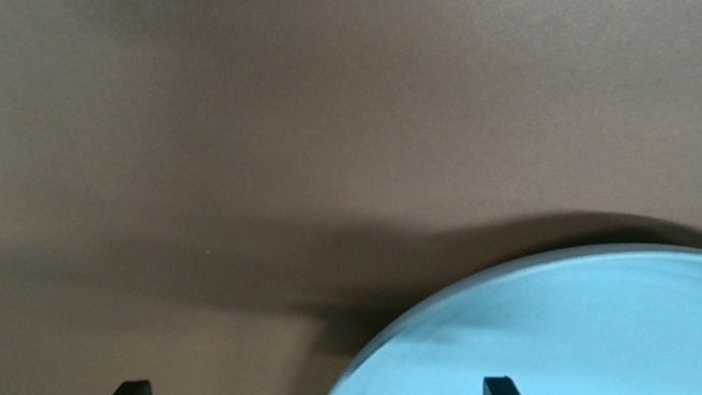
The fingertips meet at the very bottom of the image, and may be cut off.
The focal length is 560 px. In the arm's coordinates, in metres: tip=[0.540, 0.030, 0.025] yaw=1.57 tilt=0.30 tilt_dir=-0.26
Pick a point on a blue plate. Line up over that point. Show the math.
Blue plate: at (666, 359)
Going straight down, the gripper lands at: (330, 327)
Offset right in the picture ~ 0.112 m
Offset up in the picture ~ -0.009 m
Picture right, in the arm's axes = (cos(yaw), sin(yaw)) = (cos(1.57), sin(1.57)) = (0.001, 1.000)
Picture up, in the arm's axes = (-sin(yaw), cos(yaw)) = (-1.000, 0.001)
Move = offset right * picture right + offset up * picture up = 0.112 * (0.001, 1.000) + (-0.009) * (-1.000, 0.001) = (0.009, 0.112) m
Goal = tip + move = (0.540, 0.030) + (0.009, 0.112) = (0.549, 0.142) m
Distance to move = sqrt(0.009**2 + 0.112**2) = 0.112 m
Lined up before moving (within 0.02 m)? 0.112 >= 0.02, so no
